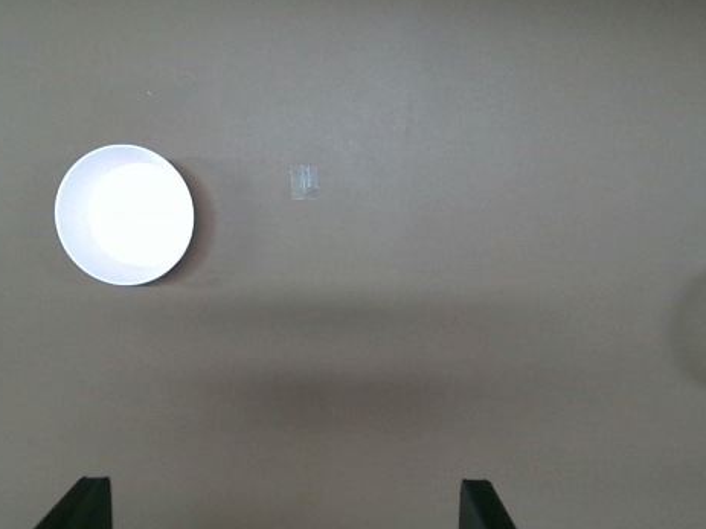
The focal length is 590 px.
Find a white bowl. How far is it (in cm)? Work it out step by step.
Location: (125, 211)
Opposite edges: (124, 145), (124, 284)
Apparent size = 284 - 145 = 139 px
Real size ≈ 12.4 cm
Distance from the camera = focal length · real size / apparent size = 590 · 12.4 / 139 = 52.6 cm
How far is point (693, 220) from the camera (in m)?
0.526
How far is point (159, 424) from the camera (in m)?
0.564
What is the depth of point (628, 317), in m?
0.538
